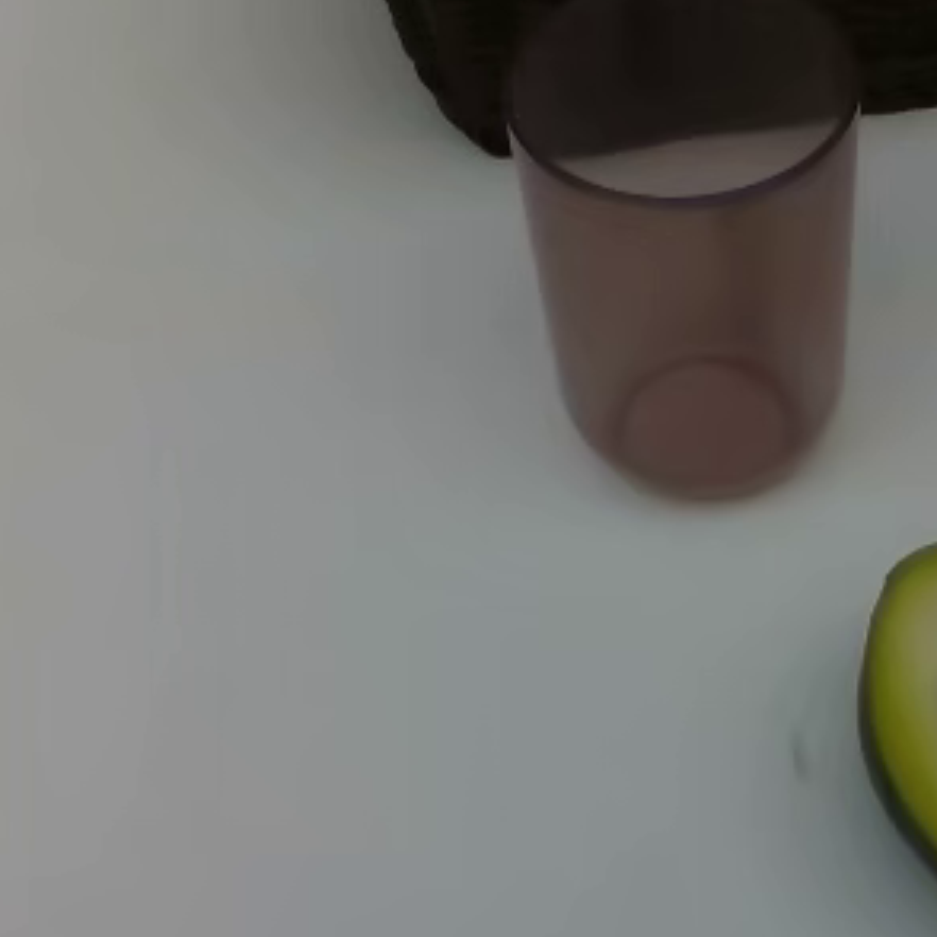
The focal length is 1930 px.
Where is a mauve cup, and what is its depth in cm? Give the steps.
Location: (683, 103)
Edge pixels: (530, 232), (849, 232)
Span in pixels = 849 - 530 = 319 px
Real span ≈ 6.5 cm
Distance from the camera = focal length · real span / span in pixels = 1930 · 6.5 / 319 = 39.3 cm
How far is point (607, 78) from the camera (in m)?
0.389
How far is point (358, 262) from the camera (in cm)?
49.0
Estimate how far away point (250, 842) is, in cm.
39.5
